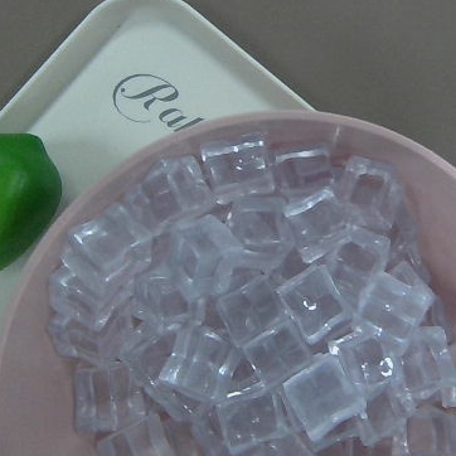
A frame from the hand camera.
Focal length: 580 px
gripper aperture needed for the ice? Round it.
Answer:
2 cm
